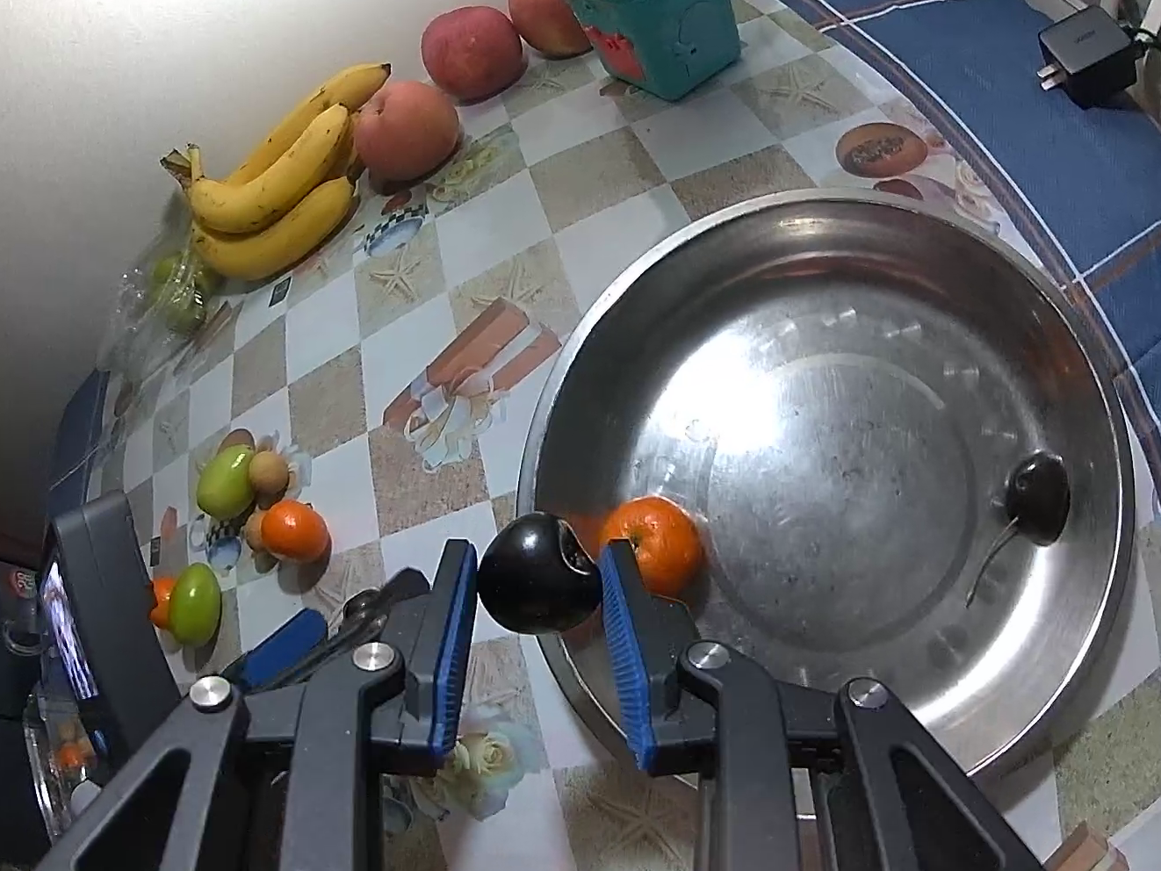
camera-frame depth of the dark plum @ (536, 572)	0.12 meters.
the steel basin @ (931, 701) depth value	0.14 meters.
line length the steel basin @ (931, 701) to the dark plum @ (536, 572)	0.16 meters.
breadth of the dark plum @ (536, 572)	0.03 meters.
